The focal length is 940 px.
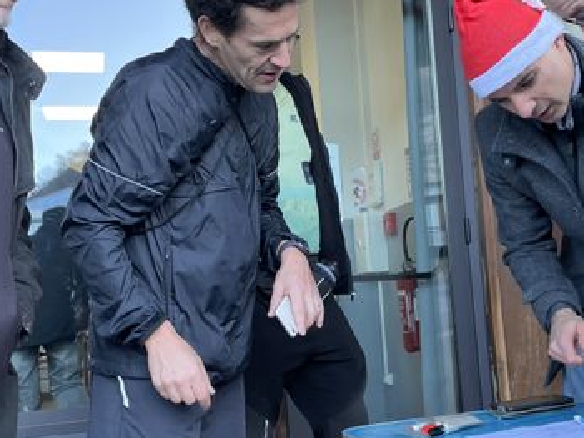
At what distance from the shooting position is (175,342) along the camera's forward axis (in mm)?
1954

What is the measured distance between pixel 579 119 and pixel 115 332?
1176mm

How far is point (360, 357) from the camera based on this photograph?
3113 mm

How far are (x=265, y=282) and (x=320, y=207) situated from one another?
0.58 m

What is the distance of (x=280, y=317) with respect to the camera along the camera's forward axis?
2.20 m

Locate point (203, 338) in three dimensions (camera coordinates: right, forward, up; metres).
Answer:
(-0.19, 2.07, -0.26)

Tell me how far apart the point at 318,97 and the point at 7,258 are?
8.98 ft

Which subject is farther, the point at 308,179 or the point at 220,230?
the point at 308,179

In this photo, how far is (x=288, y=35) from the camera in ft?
7.12

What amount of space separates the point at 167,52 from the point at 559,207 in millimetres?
1013

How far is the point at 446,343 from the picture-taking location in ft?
13.8

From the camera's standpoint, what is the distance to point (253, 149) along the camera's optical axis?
234 centimetres

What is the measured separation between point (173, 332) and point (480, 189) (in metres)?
2.51

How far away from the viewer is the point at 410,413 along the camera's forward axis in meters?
4.26

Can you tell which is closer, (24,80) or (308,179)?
(24,80)

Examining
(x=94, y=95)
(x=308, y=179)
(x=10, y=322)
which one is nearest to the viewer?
(x=10, y=322)

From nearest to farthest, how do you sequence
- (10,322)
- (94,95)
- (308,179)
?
(10,322) → (308,179) → (94,95)

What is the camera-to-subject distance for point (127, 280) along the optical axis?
1.98 m

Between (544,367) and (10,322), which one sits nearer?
(10,322)

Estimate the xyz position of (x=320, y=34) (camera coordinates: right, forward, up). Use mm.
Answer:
(135, 4429, 868)

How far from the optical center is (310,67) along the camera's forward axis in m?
4.53

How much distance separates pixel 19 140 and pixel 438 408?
8.91 feet

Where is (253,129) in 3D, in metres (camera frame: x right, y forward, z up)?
(-0.09, 2.32, 0.22)
